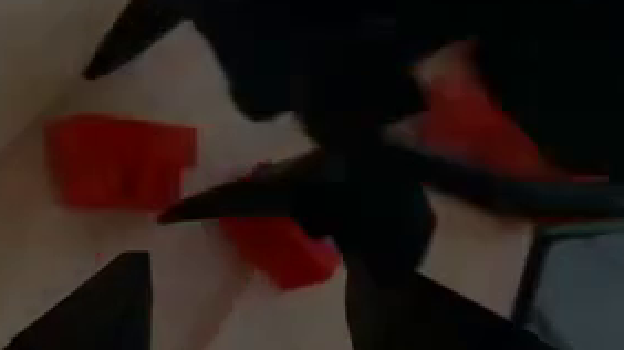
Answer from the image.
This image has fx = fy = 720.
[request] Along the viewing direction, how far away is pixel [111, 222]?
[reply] approx. 34.3cm
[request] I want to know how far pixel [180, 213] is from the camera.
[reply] approx. 31.3cm
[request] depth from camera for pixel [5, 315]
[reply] approx. 29.4cm
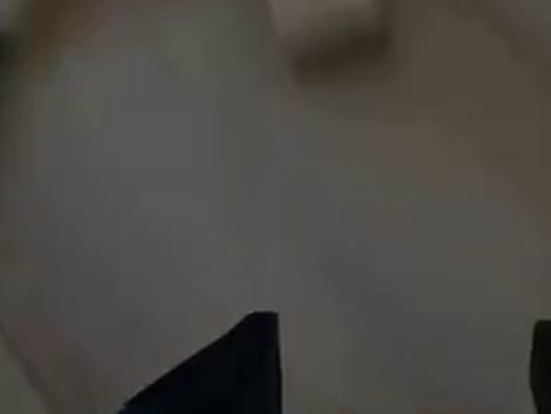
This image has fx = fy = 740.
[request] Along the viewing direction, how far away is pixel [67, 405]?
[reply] approx. 16.0cm
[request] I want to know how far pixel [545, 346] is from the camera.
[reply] approx. 9.7cm
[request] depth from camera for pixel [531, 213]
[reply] approx. 15.1cm
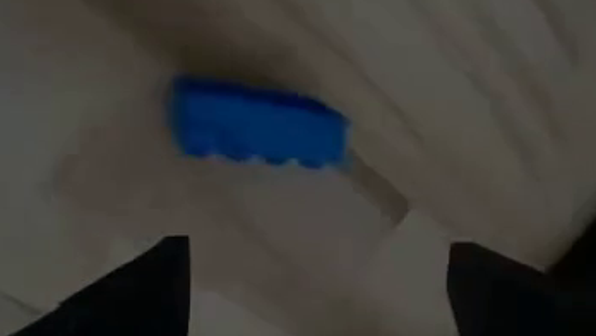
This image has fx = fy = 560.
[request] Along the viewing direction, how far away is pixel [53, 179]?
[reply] approx. 21.7cm
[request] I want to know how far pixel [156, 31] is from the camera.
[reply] approx. 21.3cm
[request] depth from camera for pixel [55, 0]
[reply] approx. 19.5cm
